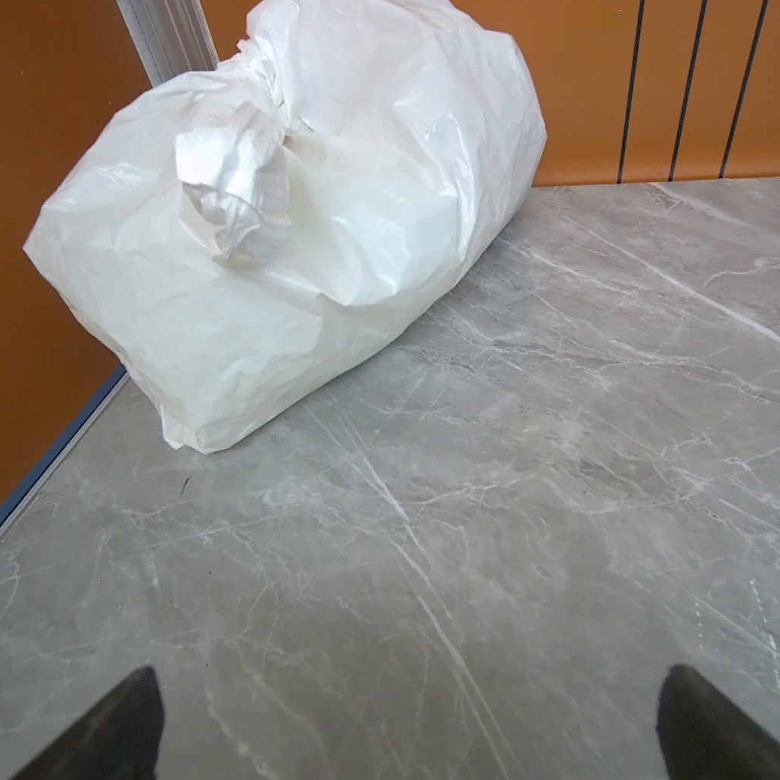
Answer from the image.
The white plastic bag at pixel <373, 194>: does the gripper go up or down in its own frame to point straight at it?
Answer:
up
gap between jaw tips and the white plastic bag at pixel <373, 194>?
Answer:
17.5cm
